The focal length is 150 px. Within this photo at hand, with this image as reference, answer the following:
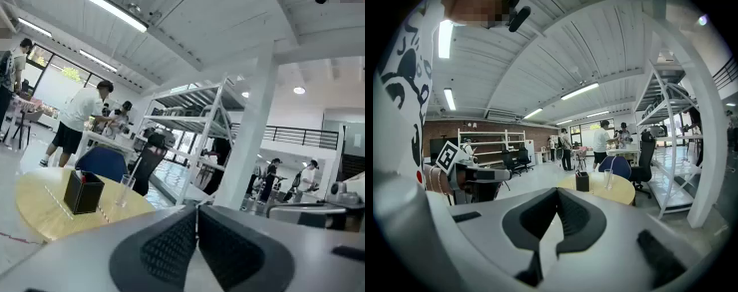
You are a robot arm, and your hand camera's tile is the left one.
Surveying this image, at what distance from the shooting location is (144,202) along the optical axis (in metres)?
0.791

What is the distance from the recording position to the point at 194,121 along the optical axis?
5.429ft

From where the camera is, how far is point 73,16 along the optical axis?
2.326 m

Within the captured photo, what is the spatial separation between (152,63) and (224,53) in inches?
84.63

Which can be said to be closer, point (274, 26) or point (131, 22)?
point (274, 26)

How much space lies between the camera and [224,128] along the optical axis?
1683 millimetres

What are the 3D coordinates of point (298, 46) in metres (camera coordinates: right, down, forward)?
(1.460, -1.242, 1.332)

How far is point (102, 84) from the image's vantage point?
212.0cm

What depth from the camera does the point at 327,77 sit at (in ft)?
11.208

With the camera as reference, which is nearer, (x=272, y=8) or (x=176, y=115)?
(x=272, y=8)

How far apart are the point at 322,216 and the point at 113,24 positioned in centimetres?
386.3

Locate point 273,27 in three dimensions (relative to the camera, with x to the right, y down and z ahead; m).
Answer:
(1.187, -1.551, 1.410)

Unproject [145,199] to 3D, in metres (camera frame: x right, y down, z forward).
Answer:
(-0.212, 0.306, 0.832)

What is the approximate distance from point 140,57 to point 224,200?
12.737 ft

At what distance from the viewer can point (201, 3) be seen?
1.486 metres

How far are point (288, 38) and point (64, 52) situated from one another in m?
6.348

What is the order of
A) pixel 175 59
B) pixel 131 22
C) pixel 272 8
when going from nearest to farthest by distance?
pixel 272 8
pixel 131 22
pixel 175 59

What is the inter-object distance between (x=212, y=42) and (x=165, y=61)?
1.535m

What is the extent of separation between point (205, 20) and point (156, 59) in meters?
1.936

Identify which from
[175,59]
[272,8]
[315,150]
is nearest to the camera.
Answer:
[272,8]

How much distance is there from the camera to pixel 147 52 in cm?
321.3

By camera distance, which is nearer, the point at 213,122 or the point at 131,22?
the point at 213,122

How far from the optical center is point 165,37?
2.369 metres
